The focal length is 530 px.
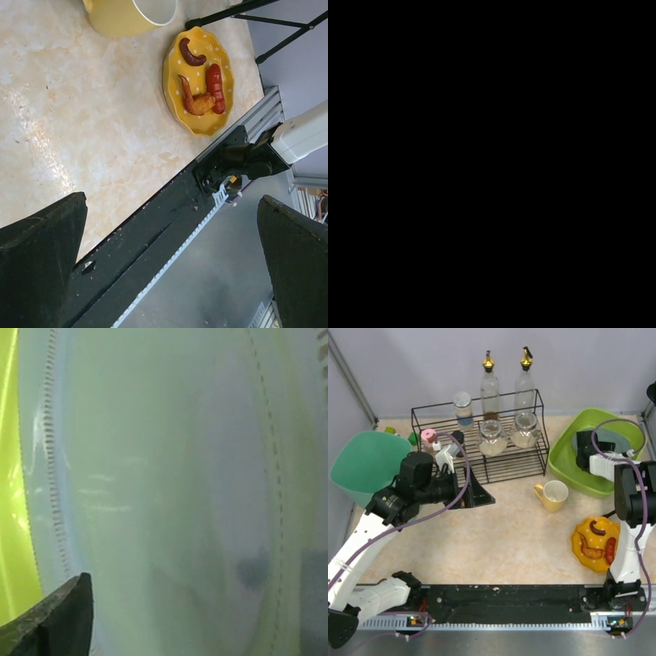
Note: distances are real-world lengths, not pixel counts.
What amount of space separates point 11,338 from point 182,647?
6.33 inches

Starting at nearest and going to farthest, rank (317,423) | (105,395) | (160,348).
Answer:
(317,423), (160,348), (105,395)

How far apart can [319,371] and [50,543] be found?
0.17m

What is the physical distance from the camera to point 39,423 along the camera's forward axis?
0.22 metres

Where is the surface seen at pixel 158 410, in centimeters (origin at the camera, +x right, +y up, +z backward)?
(-0.1, 2.4, -15.9)

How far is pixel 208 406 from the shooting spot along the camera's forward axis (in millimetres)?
139

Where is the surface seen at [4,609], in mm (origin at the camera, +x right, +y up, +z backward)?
(-79, -59, -268)

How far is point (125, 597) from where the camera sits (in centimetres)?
18.4

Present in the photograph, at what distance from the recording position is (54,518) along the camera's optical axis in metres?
0.22

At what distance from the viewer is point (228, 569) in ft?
0.46

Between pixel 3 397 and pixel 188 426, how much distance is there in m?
0.14

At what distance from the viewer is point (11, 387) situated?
10.15 inches

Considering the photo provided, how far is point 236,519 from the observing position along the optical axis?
0.14m

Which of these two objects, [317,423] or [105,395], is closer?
[317,423]

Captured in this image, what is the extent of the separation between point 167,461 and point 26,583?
0.476ft

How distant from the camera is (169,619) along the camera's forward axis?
16.6cm

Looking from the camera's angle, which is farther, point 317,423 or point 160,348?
point 160,348

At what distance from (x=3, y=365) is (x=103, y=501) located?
0.10 metres

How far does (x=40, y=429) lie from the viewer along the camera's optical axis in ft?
0.71

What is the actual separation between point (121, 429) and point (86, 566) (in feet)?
0.19

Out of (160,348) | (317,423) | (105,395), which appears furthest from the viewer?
(105,395)

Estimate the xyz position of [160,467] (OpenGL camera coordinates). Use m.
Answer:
(-0.001, 0.007, -0.163)
